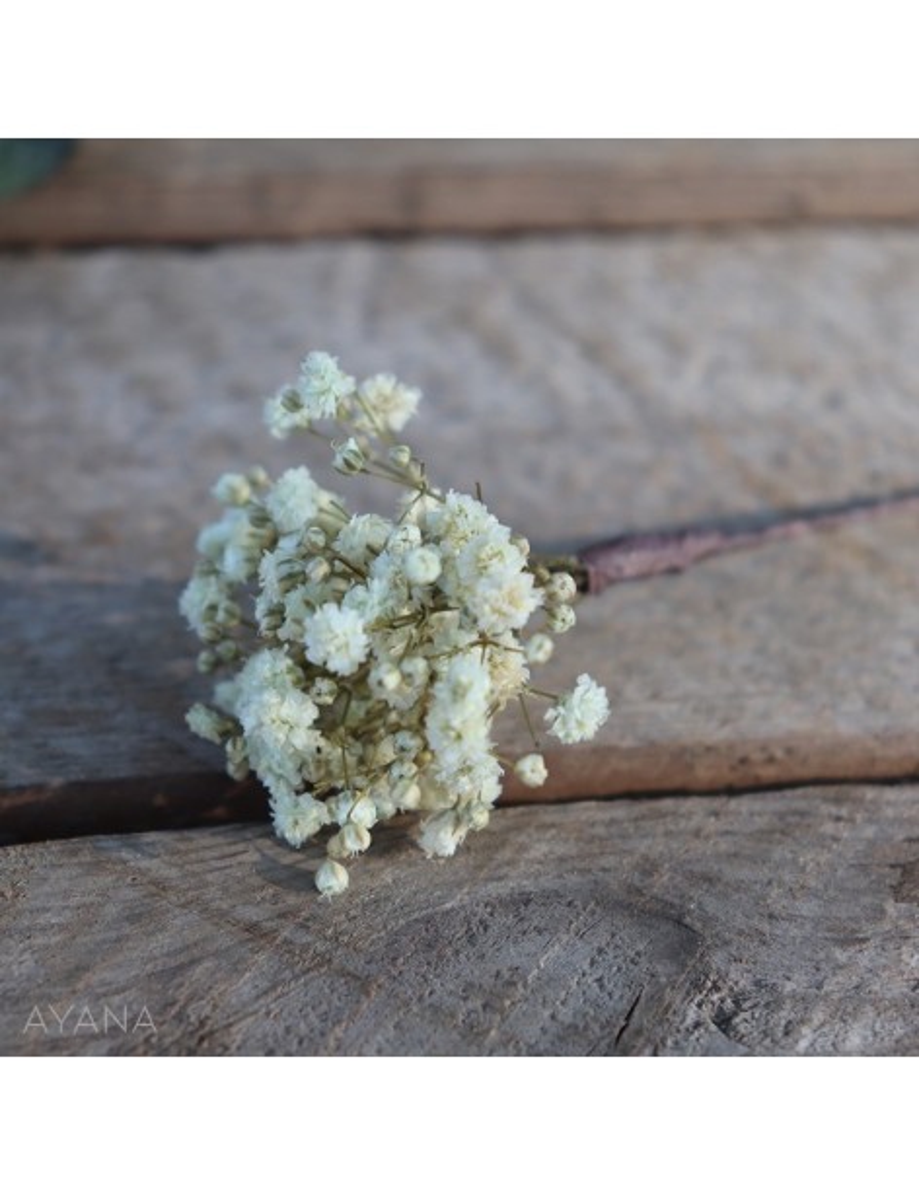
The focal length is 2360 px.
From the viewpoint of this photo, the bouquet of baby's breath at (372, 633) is 214mm away.
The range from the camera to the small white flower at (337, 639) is 210mm.
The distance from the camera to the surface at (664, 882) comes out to 218mm.
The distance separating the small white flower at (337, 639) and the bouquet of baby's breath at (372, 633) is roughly 6mm.
